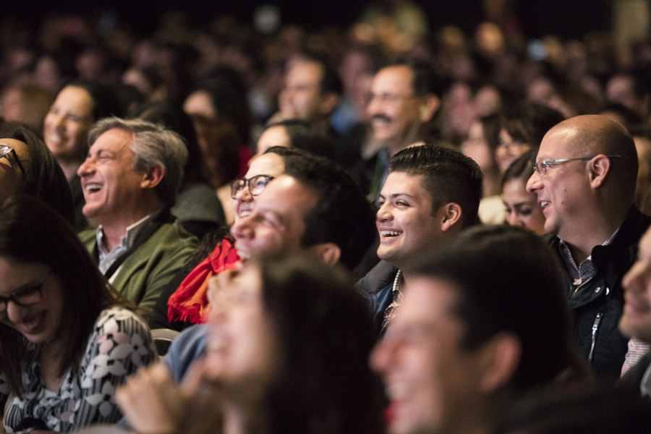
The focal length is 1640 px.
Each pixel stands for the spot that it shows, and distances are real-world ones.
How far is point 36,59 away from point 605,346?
11.9m

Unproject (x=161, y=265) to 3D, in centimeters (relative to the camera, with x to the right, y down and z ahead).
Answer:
(-64, 19, 639)

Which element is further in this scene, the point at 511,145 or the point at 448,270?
the point at 511,145

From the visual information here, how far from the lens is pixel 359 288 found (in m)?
5.52

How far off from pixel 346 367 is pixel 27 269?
1.35 metres

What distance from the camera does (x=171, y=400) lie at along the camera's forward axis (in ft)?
9.95

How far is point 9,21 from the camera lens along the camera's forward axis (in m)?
21.9

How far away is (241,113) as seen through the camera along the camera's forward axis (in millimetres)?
11847

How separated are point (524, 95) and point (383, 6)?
33.2ft

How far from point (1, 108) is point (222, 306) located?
846cm

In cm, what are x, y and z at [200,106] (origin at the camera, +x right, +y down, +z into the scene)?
(-86, -76, 1125)

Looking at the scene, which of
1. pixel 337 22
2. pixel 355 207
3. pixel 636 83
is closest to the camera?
pixel 355 207

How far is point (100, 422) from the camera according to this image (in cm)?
417

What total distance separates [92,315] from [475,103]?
9.10 m

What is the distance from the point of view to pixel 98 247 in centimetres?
693

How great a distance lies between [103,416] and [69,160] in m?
4.79

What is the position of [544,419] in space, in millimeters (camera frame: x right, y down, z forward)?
(343, 317, 2574)

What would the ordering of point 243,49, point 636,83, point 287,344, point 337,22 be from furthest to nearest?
point 337,22
point 243,49
point 636,83
point 287,344

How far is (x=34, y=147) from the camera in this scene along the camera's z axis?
19.3 feet

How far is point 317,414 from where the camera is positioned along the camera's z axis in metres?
3.03

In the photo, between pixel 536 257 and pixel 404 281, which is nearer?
pixel 536 257

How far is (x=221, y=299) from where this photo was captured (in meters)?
3.65

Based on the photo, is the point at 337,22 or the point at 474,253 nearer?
the point at 474,253
